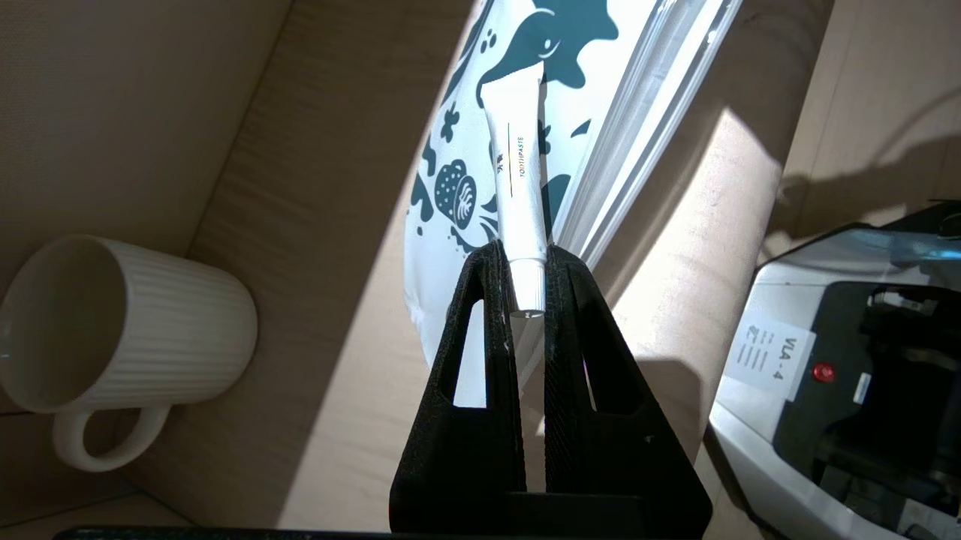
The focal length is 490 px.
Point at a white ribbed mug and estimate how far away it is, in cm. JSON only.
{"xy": [128, 321], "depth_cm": 23.6}
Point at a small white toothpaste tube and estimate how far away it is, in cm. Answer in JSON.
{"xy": [512, 92], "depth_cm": 12.9}
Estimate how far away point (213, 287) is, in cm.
29.6
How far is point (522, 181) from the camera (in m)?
0.124
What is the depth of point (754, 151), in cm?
26.3
